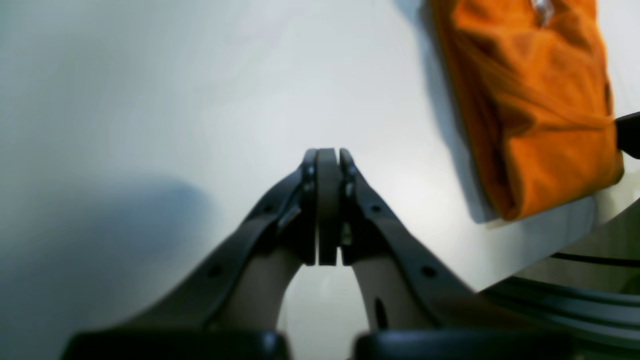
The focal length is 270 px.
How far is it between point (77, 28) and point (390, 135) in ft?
0.692

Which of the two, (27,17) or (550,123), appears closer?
(27,17)

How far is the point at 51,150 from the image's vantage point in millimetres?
143

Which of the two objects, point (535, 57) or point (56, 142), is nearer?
point (56, 142)

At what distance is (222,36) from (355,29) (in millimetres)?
103

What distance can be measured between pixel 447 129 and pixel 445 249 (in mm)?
99

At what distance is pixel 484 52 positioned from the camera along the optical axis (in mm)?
231

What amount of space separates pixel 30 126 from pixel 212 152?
93 millimetres

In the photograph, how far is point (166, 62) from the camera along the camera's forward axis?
0.551 ft

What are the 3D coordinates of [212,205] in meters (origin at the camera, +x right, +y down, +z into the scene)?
(-0.068, 0.014, 0.162)

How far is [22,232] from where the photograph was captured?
0.439 ft

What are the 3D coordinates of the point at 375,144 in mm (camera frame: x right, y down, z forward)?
(38, -29, 206)

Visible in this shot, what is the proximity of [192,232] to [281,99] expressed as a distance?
0.102 meters

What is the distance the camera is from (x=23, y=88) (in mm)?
144

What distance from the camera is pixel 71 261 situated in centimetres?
13.9

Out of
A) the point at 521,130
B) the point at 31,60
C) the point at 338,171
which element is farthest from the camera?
the point at 521,130

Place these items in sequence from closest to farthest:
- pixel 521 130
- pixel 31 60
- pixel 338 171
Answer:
pixel 338 171 → pixel 31 60 → pixel 521 130

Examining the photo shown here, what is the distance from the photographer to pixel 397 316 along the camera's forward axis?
66mm

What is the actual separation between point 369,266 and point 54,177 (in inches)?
6.68

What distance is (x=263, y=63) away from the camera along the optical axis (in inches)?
7.41

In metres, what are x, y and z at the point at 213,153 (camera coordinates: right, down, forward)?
(-0.068, -0.018, 0.167)

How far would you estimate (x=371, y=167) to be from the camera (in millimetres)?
202
